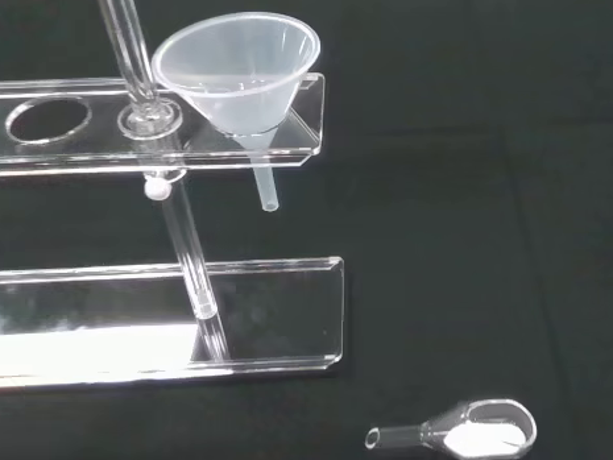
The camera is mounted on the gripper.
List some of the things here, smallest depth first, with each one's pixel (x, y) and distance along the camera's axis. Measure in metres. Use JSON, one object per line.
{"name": "clear plastic funnel", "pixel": [243, 73], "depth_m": 0.471}
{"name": "clear glass tube", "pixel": [175, 208], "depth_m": 0.507}

